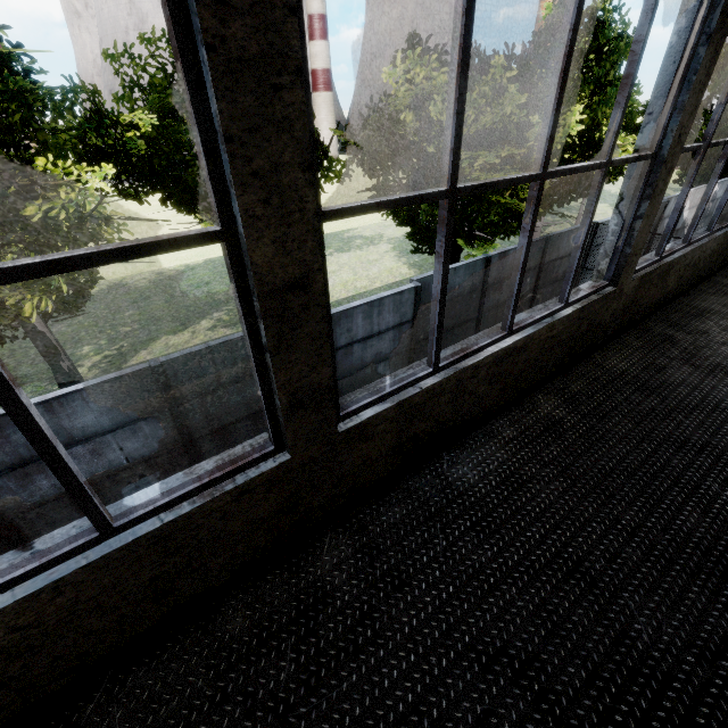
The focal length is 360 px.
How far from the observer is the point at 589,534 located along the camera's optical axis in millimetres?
2707

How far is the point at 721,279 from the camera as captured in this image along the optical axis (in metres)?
6.55

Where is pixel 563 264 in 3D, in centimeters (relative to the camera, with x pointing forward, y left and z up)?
(1302, -714, 356)

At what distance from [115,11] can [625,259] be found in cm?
7353

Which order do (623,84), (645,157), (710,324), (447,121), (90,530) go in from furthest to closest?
1. (710,324)
2. (645,157)
3. (623,84)
4. (447,121)
5. (90,530)

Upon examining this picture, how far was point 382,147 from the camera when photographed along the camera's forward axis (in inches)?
473

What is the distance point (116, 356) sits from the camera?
1359 cm

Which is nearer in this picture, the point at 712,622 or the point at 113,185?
the point at 712,622

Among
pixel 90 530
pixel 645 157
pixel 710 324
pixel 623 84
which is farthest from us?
pixel 710 324

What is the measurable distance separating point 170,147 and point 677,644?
12311mm

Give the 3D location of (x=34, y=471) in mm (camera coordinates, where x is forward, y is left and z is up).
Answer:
(5797, 5244, -1712)

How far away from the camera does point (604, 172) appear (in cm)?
303

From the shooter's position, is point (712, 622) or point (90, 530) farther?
point (712, 622)

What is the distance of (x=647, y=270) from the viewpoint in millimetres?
4574

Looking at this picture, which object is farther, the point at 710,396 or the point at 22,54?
the point at 22,54

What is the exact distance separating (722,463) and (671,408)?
0.72 m

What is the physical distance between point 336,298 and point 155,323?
7.98 metres

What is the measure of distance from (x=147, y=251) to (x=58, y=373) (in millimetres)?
12775

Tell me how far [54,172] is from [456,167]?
8.34m

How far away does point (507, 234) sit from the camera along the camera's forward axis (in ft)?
36.5

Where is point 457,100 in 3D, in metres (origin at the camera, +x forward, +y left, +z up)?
(1.88, -0.49, 1.36)

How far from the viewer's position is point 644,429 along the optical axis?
11.7ft

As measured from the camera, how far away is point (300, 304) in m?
1.79
